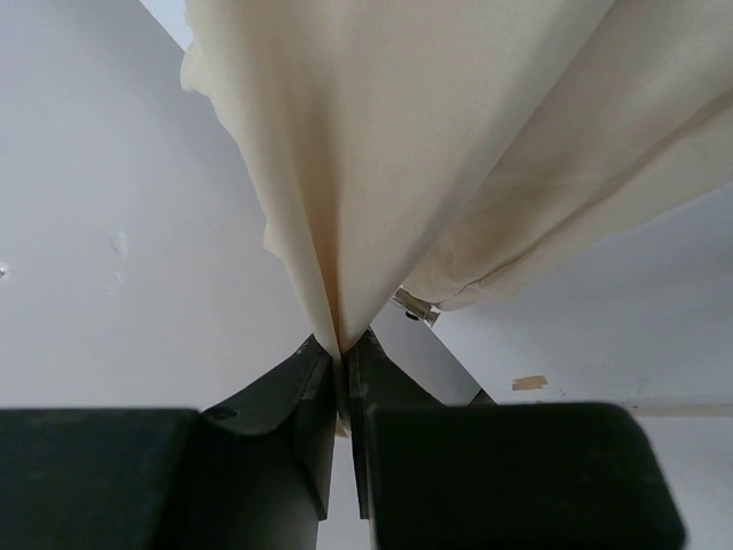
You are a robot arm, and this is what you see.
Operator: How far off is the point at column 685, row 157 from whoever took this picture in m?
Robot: 0.121 metres
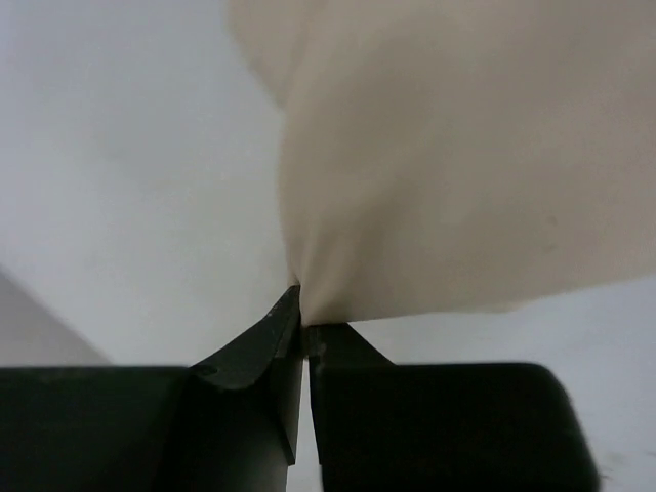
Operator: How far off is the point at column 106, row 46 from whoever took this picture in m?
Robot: 0.152 metres
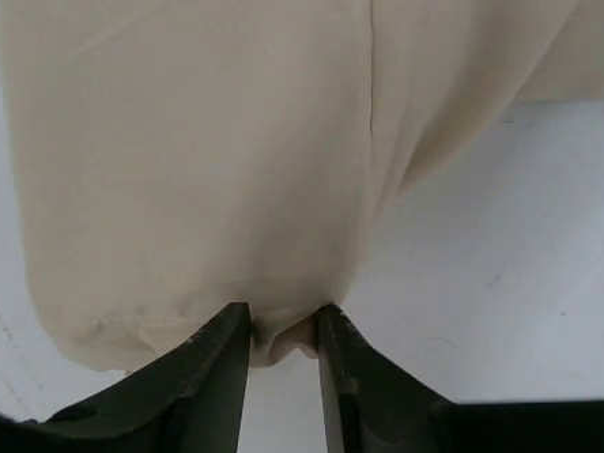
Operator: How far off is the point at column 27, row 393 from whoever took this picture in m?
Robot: 0.296 metres
